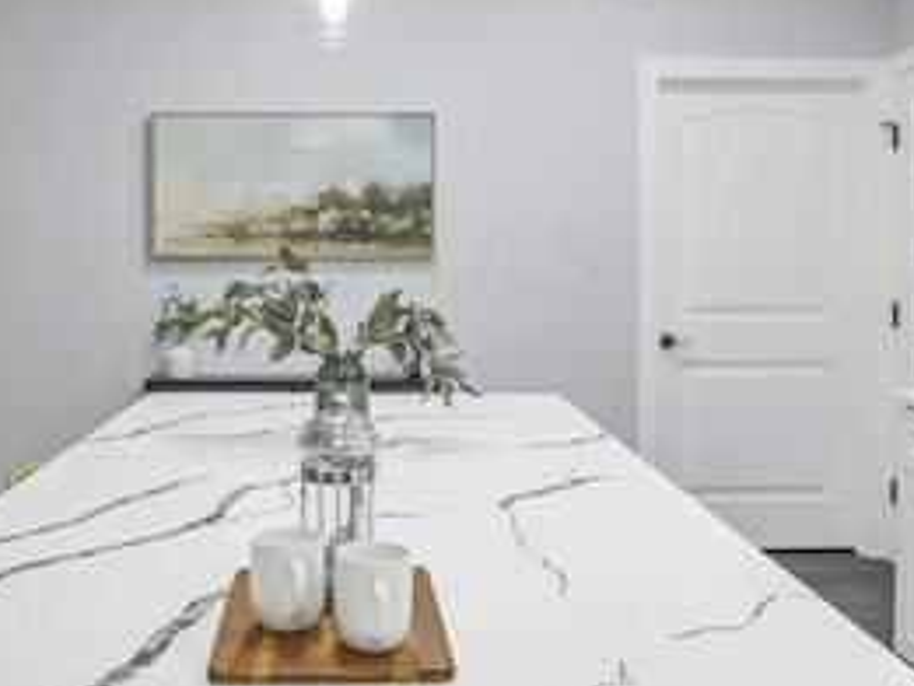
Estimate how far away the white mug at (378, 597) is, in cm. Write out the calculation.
Endpoints: (372, 539), (372, 654)
True size: about 11.9 cm
Size in the image = 654 - 539 = 115 px
Focal length: about 1080 px
Depth = focal length * true size / size in the image = 1080 * 11.9 / 115 = 111.8 cm
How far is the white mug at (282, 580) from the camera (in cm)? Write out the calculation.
Endpoints: (286, 527), (286, 634)
True size: about 11.5 cm
Size in the image = 634 - 527 = 107 px
Depth = focal length * true size / size in the image = 1080 * 11.5 / 107 = 116.1 cm
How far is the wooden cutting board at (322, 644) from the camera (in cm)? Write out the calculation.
Endpoints: (214, 638), (448, 634)
True size: about 24.4 cm
Size in the image = sqrt((448 - 214)^2 + (638 - 634)^2) = 234 px
Depth = focal length * true size / size in the image = 1080 * 24.4 / 234 = 112.6 cm
